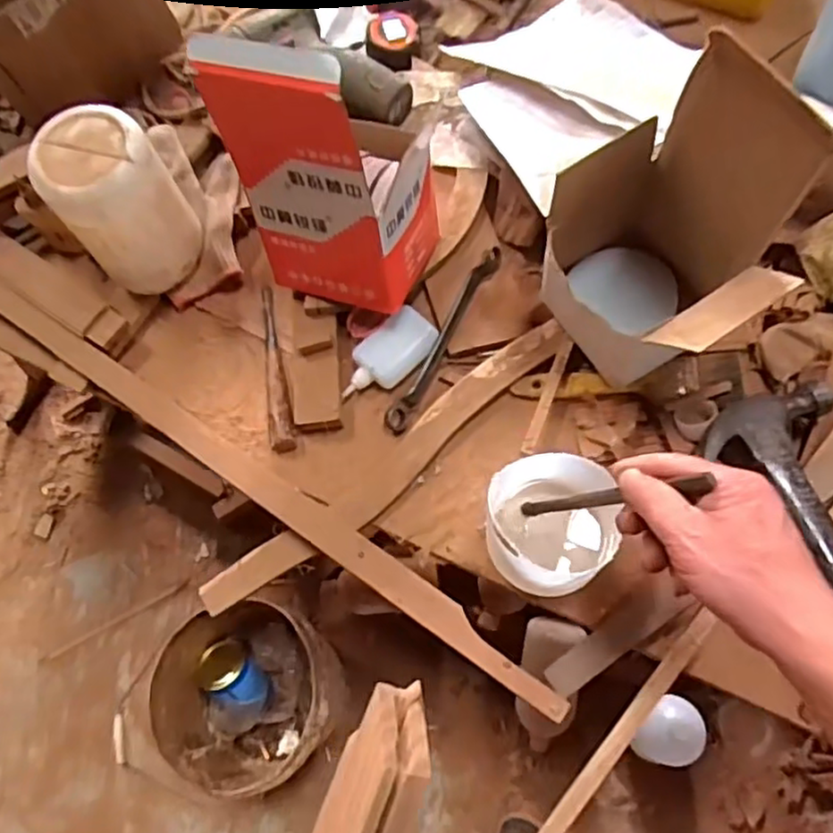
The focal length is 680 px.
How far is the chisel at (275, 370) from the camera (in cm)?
63.4
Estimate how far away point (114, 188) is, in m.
0.57
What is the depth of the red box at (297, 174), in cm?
53.9
